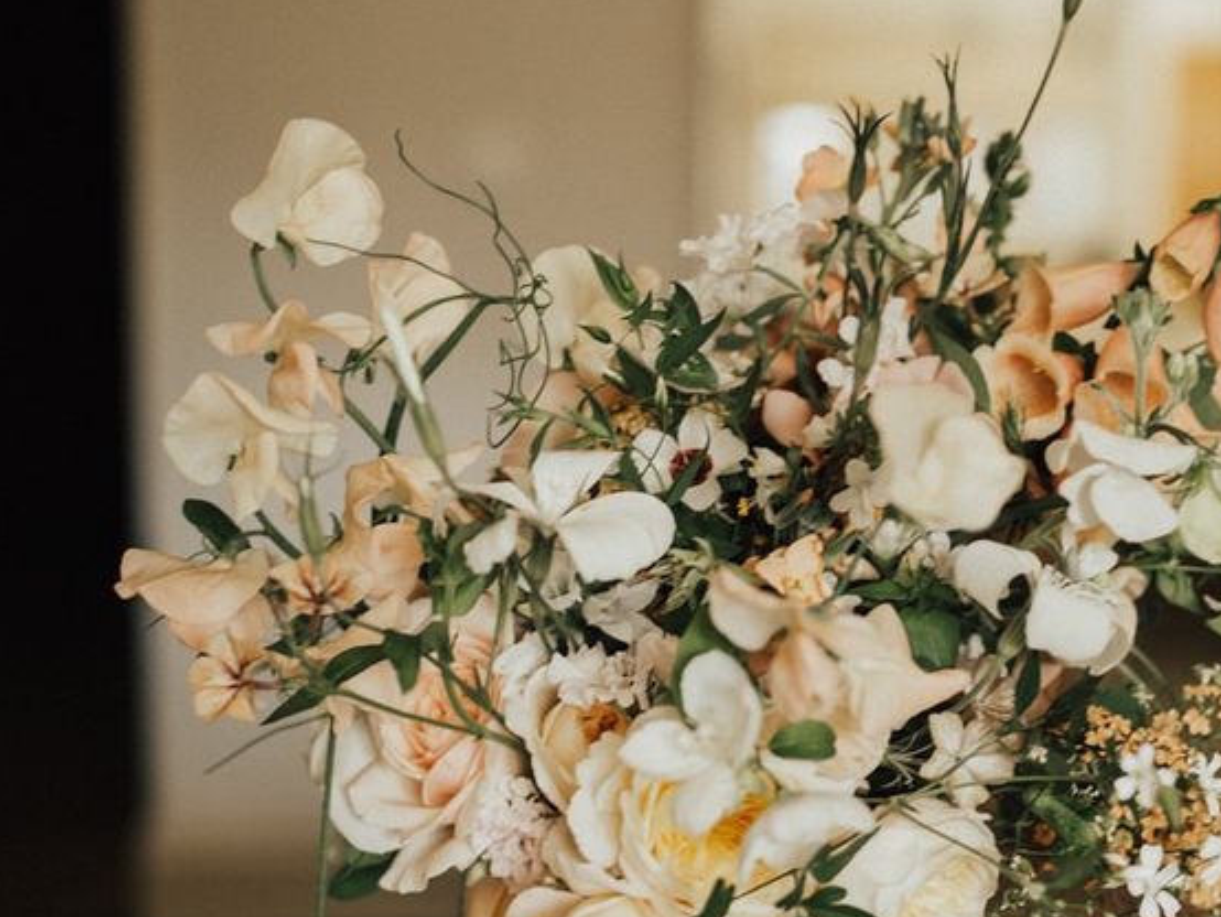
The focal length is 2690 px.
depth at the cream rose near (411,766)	0.863 meters
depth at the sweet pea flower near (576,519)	0.832 meters
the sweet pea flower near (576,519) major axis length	0.063 meters
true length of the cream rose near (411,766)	0.090 meters
